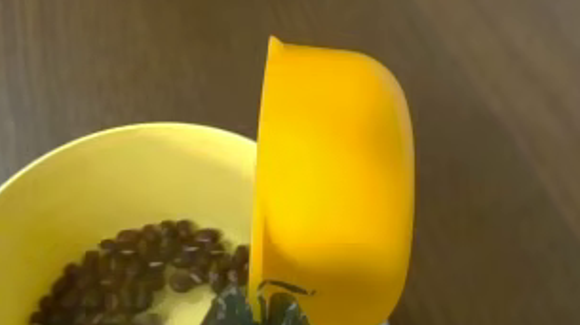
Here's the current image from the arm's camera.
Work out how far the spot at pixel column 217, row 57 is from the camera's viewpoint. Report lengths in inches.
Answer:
14
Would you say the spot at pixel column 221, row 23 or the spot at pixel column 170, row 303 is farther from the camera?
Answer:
spot at pixel column 221, row 23
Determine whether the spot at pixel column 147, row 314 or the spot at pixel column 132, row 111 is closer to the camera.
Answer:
spot at pixel column 147, row 314
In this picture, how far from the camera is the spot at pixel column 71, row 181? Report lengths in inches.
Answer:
8
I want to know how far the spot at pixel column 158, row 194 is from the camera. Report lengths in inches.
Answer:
9
